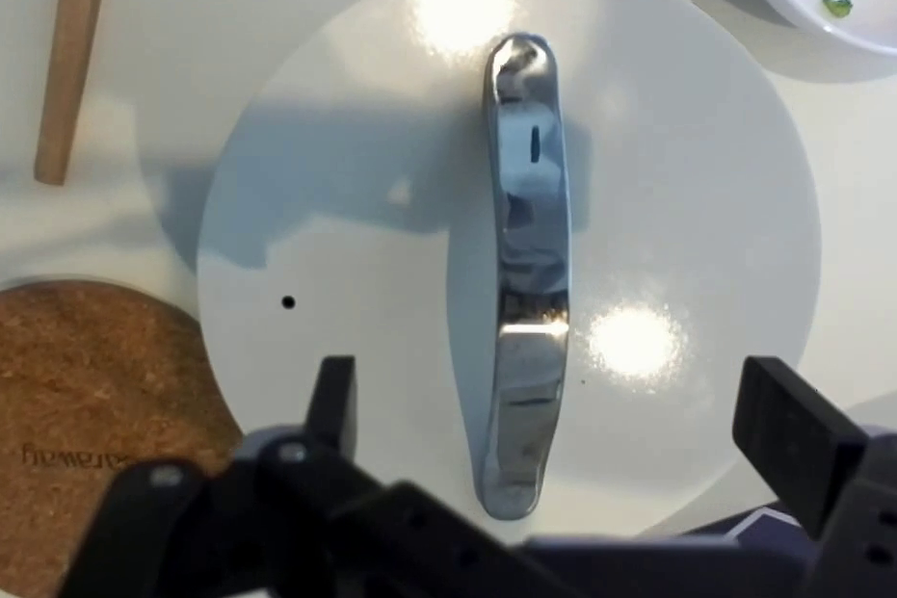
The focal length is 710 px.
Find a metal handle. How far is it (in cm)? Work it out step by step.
Location: (519, 84)
Opposite edges: (498, 276), (570, 277)
Size in pixels = √((570 - 498)² + (277 - 276)²) = 72 px
True size ≈ 1.8 cm
Depth = focal length · true size / size in pixels = 710 · 1.8 / 72 = 17.8 cm
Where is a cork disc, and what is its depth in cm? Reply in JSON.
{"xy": [57, 387], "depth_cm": 34.9}
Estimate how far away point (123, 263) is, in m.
0.346
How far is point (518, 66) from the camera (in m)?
0.196
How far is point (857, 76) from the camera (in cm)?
34.0
